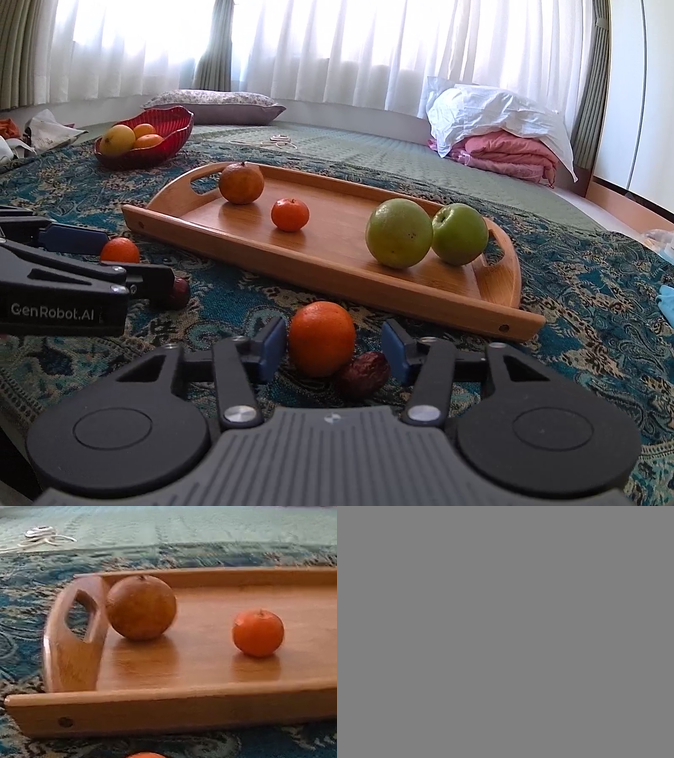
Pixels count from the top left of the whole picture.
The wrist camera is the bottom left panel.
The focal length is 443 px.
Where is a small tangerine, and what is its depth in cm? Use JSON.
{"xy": [258, 633], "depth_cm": 29.0}
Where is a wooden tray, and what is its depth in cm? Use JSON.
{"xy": [195, 694], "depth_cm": 22.2}
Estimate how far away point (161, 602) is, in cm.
31.1
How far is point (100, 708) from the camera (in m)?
0.218
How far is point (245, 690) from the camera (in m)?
0.226
